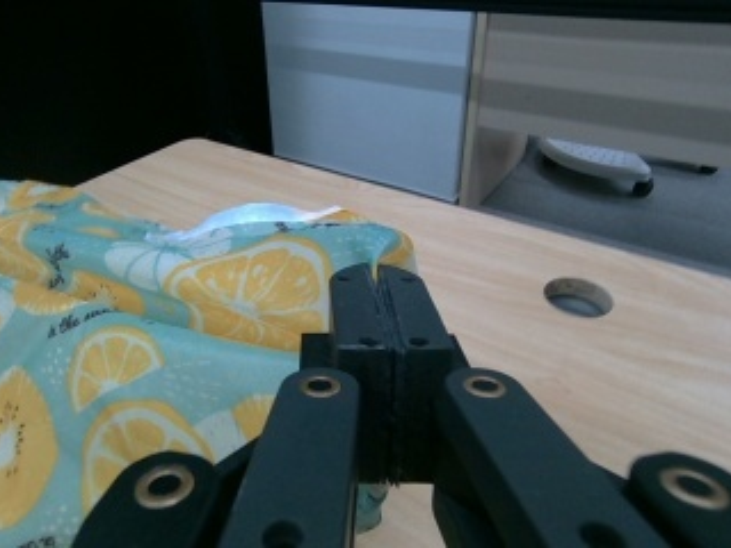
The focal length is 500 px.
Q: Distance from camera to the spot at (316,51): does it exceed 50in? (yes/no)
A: Yes.
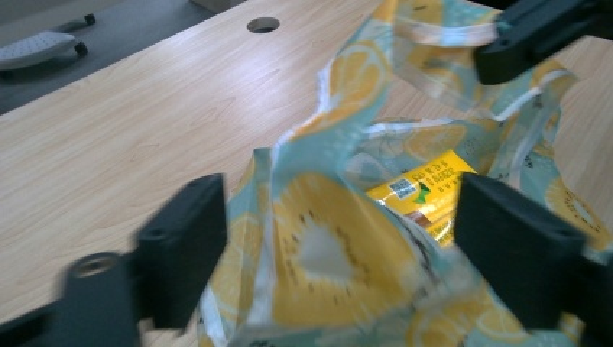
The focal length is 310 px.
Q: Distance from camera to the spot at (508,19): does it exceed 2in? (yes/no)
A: Yes.
